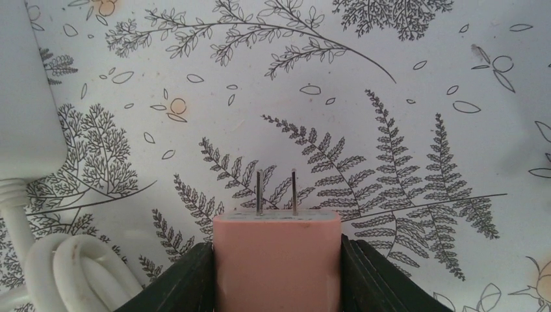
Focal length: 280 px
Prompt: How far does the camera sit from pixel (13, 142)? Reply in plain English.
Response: Its depth is about 108 mm.

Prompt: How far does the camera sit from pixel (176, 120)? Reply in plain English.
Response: Its depth is about 123 mm.

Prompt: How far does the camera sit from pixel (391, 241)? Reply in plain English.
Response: Its depth is about 106 mm.

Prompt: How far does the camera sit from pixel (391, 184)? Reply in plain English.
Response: Its depth is about 108 mm.

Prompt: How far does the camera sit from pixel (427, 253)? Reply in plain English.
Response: Its depth is about 104 mm.

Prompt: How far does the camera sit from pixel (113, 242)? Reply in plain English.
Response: Its depth is about 123 mm.

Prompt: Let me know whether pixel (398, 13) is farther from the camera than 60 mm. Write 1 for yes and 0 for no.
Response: 1

